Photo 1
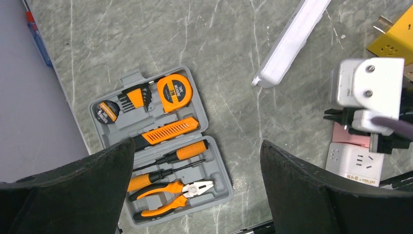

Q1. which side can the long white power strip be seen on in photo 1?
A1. right

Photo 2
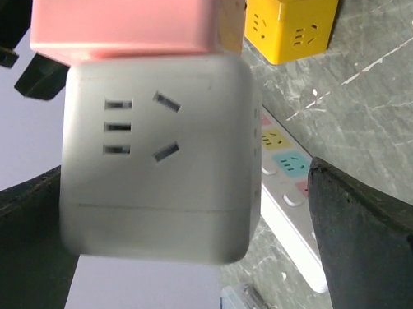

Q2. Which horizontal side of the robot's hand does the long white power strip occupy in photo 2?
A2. right

